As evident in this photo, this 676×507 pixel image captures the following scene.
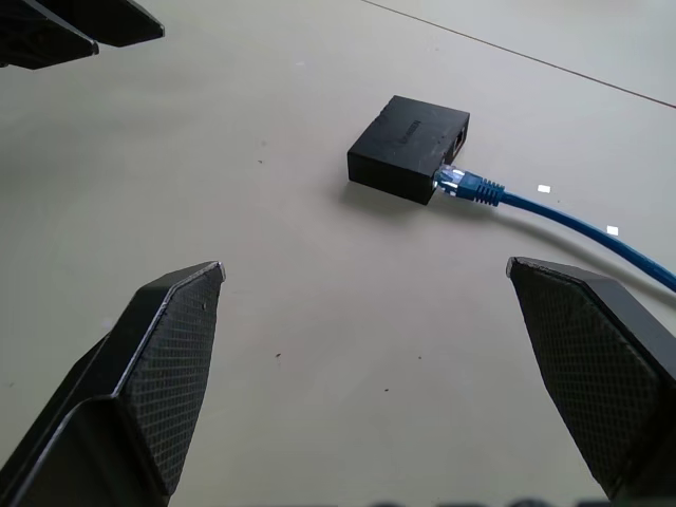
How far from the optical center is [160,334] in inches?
2.64

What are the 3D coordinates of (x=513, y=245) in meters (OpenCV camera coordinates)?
(0.079, -0.003, 0.181)

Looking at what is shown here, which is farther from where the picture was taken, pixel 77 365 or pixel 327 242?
pixel 327 242

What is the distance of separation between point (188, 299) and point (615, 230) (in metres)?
0.183

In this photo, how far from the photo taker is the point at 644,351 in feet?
0.197

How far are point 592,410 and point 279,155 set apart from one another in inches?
7.75

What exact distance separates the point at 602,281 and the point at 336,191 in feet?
0.494

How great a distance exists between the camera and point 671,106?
229 mm

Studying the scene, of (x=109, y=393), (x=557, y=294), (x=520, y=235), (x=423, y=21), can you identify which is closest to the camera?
(x=109, y=393)

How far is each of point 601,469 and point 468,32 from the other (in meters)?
0.308

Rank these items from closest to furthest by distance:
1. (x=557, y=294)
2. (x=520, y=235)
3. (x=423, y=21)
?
(x=557, y=294)
(x=520, y=235)
(x=423, y=21)

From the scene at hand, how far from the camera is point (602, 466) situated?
0.220 feet

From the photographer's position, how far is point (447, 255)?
0.182 metres

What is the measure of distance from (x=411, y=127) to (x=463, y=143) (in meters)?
0.031

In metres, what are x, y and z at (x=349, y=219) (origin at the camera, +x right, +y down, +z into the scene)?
(0.008, -0.016, 0.201)

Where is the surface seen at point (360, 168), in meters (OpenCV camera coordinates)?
(0.014, -0.042, 0.209)

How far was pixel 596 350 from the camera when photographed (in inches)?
2.70

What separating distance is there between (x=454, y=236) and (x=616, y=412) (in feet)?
0.422

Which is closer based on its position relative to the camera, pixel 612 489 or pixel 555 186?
pixel 612 489

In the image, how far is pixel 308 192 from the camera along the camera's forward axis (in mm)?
214

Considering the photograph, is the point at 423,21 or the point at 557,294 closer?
the point at 557,294

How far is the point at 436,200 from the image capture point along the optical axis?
0.203 metres

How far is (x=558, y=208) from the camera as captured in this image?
0.191 m
